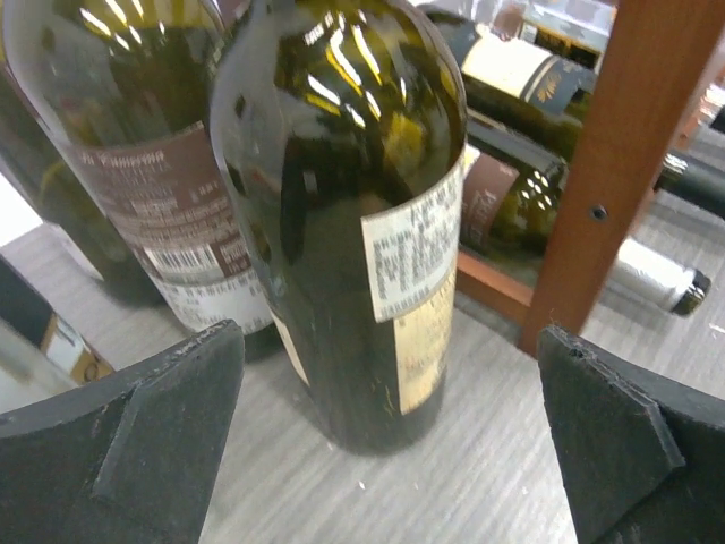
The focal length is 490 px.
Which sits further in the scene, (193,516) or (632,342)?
(632,342)

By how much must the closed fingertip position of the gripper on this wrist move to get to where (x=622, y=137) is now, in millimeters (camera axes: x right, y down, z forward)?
(81, -65, 13)

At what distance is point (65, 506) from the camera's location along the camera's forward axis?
7.4 cm

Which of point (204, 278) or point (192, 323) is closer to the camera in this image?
point (204, 278)

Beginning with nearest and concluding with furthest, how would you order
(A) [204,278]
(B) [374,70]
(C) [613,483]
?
1. (C) [613,483]
2. (B) [374,70]
3. (A) [204,278]

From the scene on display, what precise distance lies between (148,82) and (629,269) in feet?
0.84

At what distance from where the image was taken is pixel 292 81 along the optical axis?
0.11 metres

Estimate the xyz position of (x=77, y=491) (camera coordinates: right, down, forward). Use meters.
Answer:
(-0.043, 0.033, 0.077)

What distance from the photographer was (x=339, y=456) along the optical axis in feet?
0.86

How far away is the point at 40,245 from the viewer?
38.3 centimetres

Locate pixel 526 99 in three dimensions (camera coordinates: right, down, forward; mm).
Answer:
(116, -123, 339)

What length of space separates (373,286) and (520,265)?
0.19 m

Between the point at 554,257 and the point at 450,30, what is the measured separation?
231 mm

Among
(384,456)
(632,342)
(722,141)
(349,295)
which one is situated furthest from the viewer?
(722,141)

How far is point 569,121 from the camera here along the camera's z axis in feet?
1.06

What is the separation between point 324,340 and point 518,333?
6.60 inches

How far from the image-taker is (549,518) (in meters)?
0.23

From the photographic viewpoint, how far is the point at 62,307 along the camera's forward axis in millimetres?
343

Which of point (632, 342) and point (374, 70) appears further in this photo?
point (632, 342)

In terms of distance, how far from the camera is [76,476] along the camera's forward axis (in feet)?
0.25

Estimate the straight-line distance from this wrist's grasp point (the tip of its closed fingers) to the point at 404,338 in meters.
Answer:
0.03

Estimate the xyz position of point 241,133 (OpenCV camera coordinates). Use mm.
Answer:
(-29, -33, 120)

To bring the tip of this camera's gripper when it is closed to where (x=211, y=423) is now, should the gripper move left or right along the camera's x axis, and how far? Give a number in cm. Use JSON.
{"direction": "left", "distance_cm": 4.7}

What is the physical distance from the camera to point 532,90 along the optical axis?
13.28 inches

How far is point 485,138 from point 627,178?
13.3 centimetres

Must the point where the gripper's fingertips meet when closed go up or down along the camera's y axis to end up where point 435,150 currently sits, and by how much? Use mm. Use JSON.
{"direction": "up", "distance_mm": 50}

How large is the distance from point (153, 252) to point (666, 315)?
0.29 meters
